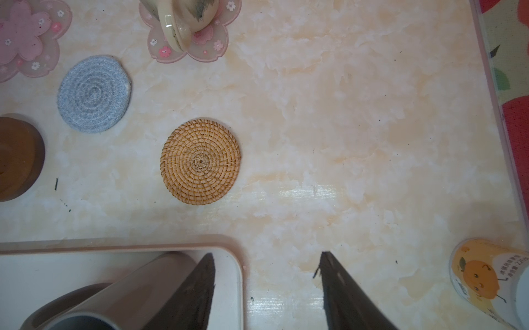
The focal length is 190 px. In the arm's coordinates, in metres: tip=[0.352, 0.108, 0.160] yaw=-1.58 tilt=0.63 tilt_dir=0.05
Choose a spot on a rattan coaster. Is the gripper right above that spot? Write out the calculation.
Rattan coaster: at (201, 153)
Going straight down, the gripper lands at: (270, 218)
Offset right in the picture ≈ -0.091 m
Offset up in the picture ≈ 0.081 m
Picture right, in the arm's axes = (cos(yaw), sin(yaw)) = (cos(-1.58), sin(-1.58)) = (-0.009, -1.000)
Picture up, in the arm's axes = (-sin(yaw), cos(yaw)) = (1.000, -0.009)
Move = offset right × picture right + offset up × picture up = -0.091 × (-0.009, -1.000) + 0.081 × (1.000, -0.009) = (0.082, 0.090) m
Goal = tip + move = (0.352, 0.108) + (0.082, 0.090) = (0.434, 0.198) m
Length of the move = √(0.082² + 0.090²) = 0.122 m
Lined up (within 0.02 m)? 0.122 ≥ 0.02, so no
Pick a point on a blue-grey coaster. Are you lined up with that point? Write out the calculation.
Blue-grey coaster: at (94, 90)
Going straight down, the gripper lands at: (270, 218)
Offset right in the picture ≈ -0.248 m
Offset up in the picture ≈ 0.168 m
Picture right, in the arm's axes = (cos(yaw), sin(yaw)) = (cos(-1.58), sin(-1.58)) = (-0.009, -1.000)
Picture up, in the arm's axes = (-sin(yaw), cos(yaw)) = (1.000, -0.009)
Move = offset right × picture right + offset up × picture up = -0.248 × (-0.009, -1.000) + 0.168 × (1.000, -0.009) = (0.170, 0.246) m
Goal = tip + move = (0.352, 0.108) + (0.170, 0.246) = (0.522, 0.354) m
Length of the move = √(0.170² + 0.246²) = 0.299 m
Lined up (within 0.02 m)? 0.299 ≥ 0.02, so no
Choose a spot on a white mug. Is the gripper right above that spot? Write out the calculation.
White mug: at (184, 16)
Going straight down, the gripper lands at: (270, 218)
Offset right in the picture ≈ -0.098 m
Offset up in the picture ≈ 0.226 m
Picture right, in the arm's axes = (cos(yaw), sin(yaw)) = (cos(-1.58), sin(-1.58)) = (-0.009, -1.000)
Picture up, in the arm's axes = (-sin(yaw), cos(yaw)) = (1.000, -0.009)
Move = offset right × picture right + offset up × picture up = -0.098 × (-0.009, -1.000) + 0.226 × (1.000, -0.009) = (0.227, 0.096) m
Goal = tip + move = (0.352, 0.108) + (0.227, 0.096) = (0.579, 0.204) m
Length of the move = √(0.227² + 0.096²) = 0.246 m
Lined up (within 0.02 m)? 0.246 ≥ 0.02, so no
